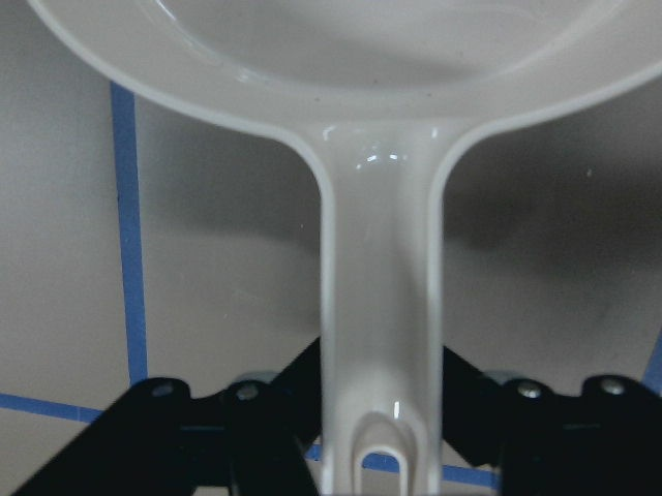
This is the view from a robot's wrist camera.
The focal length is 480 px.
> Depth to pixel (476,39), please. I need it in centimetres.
16.4
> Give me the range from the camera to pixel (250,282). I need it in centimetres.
21.3
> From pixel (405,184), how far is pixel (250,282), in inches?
3.8
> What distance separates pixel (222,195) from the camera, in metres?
0.205
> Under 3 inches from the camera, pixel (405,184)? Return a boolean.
False
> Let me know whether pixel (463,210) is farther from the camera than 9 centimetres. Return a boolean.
True
